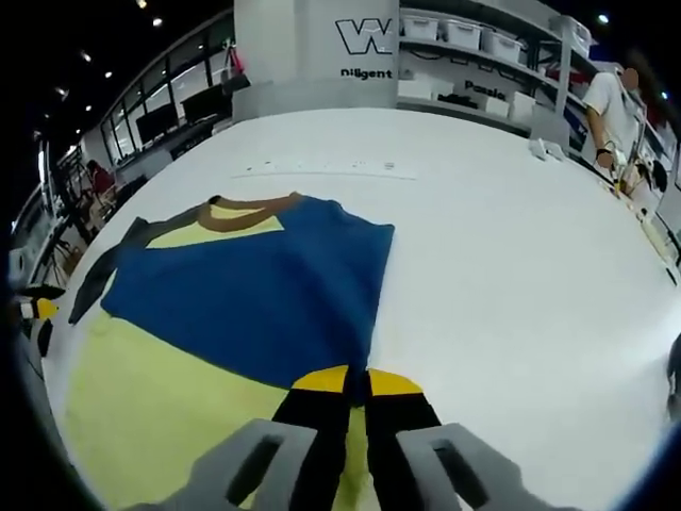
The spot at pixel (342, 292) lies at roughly 6 inches from the camera.
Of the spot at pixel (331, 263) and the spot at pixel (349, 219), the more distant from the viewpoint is the spot at pixel (349, 219).
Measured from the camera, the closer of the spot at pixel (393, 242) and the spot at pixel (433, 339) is the spot at pixel (433, 339).
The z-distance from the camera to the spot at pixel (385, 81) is 67 inches.
